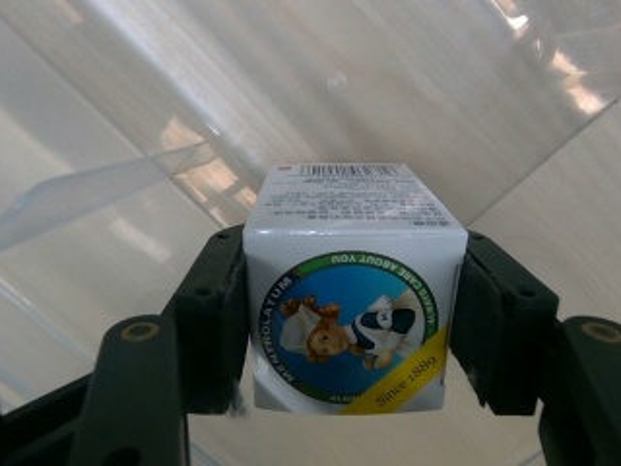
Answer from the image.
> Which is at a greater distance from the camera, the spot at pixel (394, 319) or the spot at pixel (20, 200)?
spot at pixel (20, 200)
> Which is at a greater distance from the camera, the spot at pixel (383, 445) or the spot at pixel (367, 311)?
spot at pixel (383, 445)
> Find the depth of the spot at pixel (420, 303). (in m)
0.079
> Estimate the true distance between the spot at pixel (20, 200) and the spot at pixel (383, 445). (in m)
0.187
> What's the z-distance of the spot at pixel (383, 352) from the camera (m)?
0.081
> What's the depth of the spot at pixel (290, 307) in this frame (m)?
0.079
